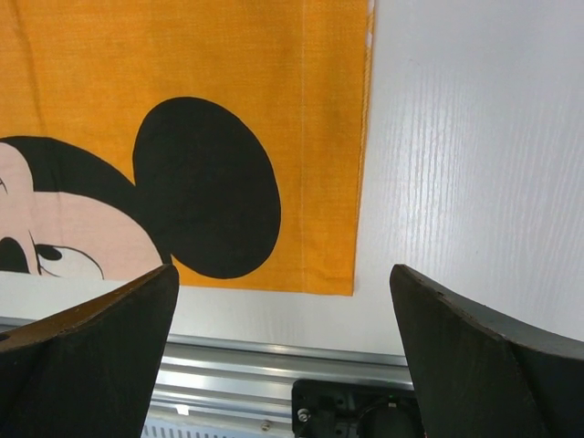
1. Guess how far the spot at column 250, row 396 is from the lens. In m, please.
The spot at column 250, row 396 sits about 0.389 metres away.
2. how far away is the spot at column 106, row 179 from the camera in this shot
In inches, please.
Its depth is about 12.9 inches.
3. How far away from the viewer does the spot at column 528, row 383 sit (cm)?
Maybe 6.5 centimetres.
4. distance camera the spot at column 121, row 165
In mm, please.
I'd say 321 millimetres.
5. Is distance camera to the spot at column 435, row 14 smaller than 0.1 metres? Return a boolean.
False
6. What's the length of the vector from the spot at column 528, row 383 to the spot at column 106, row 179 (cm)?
Just about 34.7 centimetres.
